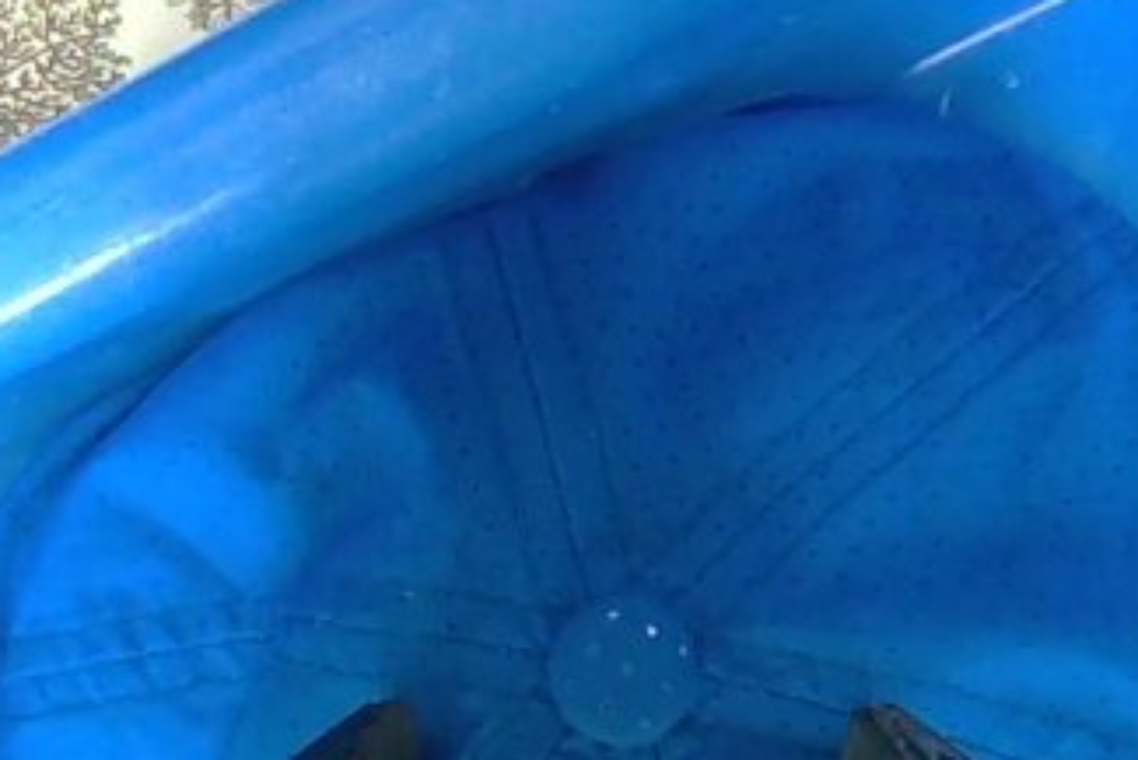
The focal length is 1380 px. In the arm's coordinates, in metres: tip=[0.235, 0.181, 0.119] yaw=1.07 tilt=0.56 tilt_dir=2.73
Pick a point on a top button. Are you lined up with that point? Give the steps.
Top button: pixel (625, 670)
Where the gripper would land: (639, 663)
Offset right in the picture: about -0.002 m
Offset up in the picture: about -0.001 m
Picture right, in the arm's axes = (cos(yaw), sin(yaw)) = (cos(1.07), sin(1.07)) = (0.480, 0.877)
Picture up, in the arm's axes = (-sin(yaw), cos(yaw)) = (-0.877, 0.480)
Move = offset right * picture right + offset up * picture up = -0.002 * (0.480, 0.877) + (-0.001) * (-0.877, 0.480) = (0.000, -0.002) m
Target = tip + move = (0.235, 0.181) + (0.000, -0.002) = (0.235, 0.179) m
Length of the move = sqrt(0.000^2 + (-0.002)^2) = 0.002 m
Lined up (within 0.02 m)? 0.002 < 0.02, so yes
